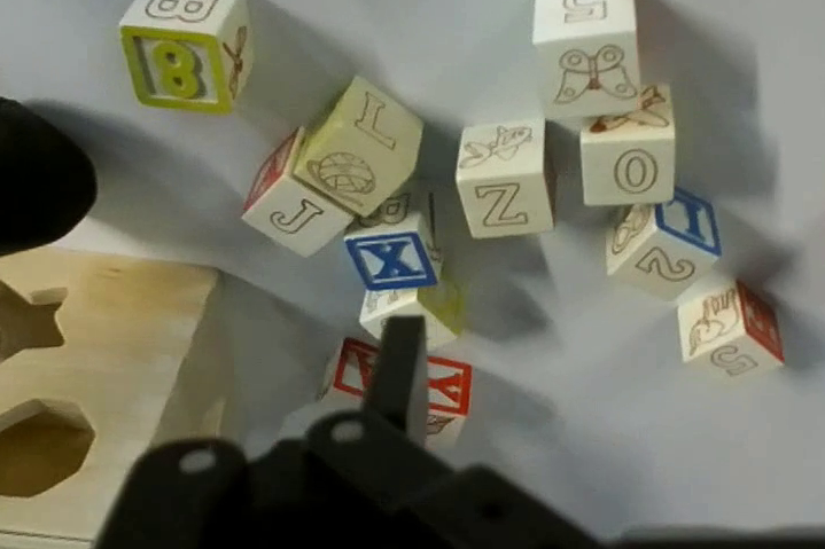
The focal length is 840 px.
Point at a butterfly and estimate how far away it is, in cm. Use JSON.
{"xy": [596, 72], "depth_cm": 25.5}
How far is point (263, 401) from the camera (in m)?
0.449
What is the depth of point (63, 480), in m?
0.297
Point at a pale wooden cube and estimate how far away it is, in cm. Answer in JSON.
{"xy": [187, 34], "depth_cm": 25.2}
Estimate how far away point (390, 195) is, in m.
0.294
